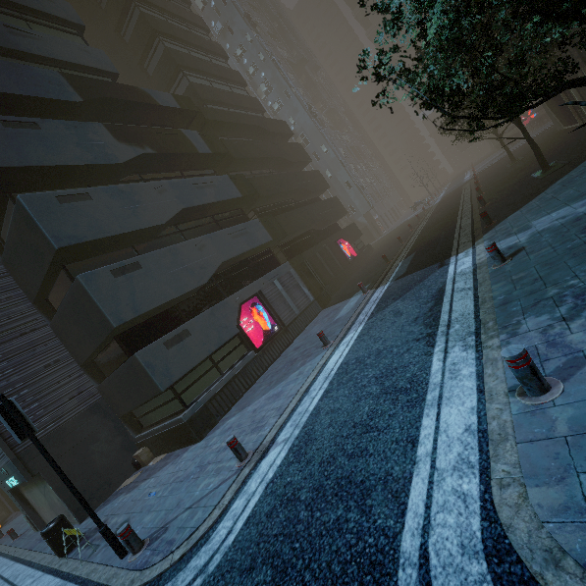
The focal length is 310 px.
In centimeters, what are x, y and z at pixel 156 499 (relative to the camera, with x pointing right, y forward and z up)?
(-346, 774, -522)

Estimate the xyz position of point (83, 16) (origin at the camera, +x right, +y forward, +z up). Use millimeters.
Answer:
(-16719, 25190, 22073)

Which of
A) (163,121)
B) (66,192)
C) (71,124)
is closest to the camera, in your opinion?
(66,192)

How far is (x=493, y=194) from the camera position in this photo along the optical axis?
56.3 feet

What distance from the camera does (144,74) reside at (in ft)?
81.1

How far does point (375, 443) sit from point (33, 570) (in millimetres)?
11593

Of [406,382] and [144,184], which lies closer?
[406,382]

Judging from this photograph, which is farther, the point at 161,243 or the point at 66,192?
the point at 161,243

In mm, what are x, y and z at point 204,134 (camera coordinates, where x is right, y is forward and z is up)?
(-5120, 18211, 9102)

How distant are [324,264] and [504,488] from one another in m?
19.8

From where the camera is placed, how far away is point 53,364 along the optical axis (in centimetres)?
1142

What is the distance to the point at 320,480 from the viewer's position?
4.53 meters

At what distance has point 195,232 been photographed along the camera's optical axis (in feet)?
52.7

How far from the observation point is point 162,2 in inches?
1013

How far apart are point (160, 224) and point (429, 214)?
25.6 meters

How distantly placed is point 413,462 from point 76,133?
1521 cm

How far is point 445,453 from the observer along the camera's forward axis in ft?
11.8

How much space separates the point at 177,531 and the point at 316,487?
126 inches

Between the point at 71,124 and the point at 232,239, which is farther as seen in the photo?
the point at 232,239

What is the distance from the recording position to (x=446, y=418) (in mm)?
4099

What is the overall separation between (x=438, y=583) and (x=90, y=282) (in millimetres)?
10870

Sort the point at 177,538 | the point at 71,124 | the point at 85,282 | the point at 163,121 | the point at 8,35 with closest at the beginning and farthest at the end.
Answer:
the point at 177,538 < the point at 85,282 < the point at 71,124 < the point at 8,35 < the point at 163,121

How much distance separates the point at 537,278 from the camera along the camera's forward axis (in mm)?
5875
